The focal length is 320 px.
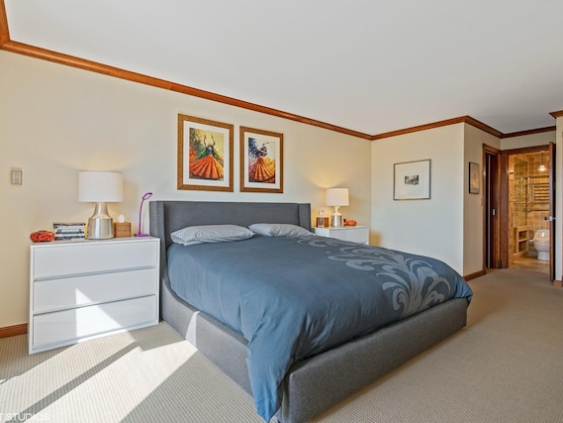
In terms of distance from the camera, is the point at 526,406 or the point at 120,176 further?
the point at 120,176

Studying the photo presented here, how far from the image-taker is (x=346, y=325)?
168 cm

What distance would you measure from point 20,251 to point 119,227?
73 centimetres

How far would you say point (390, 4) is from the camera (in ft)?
6.50

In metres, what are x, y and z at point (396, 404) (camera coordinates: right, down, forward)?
(0.61, 1.03, 1.68)

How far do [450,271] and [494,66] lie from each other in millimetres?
1884

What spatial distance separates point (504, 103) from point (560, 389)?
3243 mm

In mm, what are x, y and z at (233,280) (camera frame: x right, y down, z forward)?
(-295, 422, 1933)

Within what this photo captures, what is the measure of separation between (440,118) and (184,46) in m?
3.57

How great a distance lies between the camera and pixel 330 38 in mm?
2389

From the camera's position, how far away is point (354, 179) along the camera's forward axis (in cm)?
531

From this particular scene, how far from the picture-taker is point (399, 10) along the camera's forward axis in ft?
6.68

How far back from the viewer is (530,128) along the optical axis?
4968mm

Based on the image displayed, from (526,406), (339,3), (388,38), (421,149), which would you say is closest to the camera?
(526,406)

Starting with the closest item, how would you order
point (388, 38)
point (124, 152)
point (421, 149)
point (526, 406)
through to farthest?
1. point (526, 406)
2. point (388, 38)
3. point (124, 152)
4. point (421, 149)

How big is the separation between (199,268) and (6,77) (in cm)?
216

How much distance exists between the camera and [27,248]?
2.64m

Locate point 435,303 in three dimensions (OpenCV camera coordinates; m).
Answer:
(1.14, 0.68, 2.33)

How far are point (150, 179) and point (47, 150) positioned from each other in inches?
33.9

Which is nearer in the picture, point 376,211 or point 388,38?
point 388,38

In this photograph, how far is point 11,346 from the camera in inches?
94.0

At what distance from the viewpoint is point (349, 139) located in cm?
523
